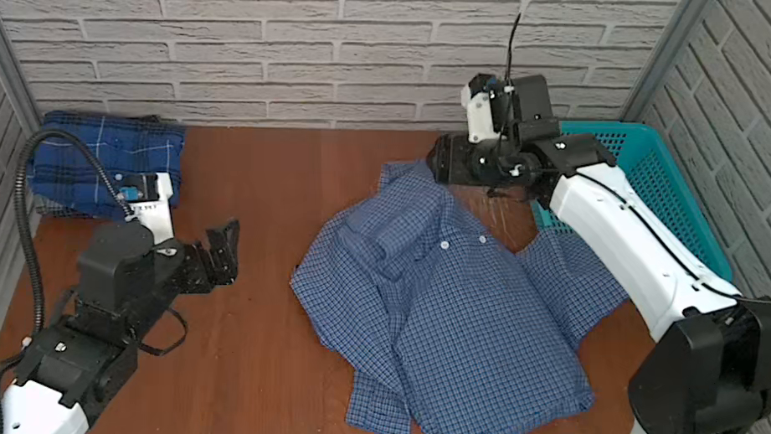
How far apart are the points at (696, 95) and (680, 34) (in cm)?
11.1
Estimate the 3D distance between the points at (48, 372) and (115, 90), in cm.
78.6
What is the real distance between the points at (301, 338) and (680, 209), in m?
0.680
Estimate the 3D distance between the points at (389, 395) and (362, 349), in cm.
7.4
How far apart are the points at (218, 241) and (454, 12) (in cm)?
66.4
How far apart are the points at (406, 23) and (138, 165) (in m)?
0.541
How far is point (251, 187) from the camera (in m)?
1.189
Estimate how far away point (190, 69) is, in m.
1.163
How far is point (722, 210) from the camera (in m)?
0.973
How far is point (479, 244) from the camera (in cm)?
101.4
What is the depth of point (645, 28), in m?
1.105
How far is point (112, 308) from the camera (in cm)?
54.4
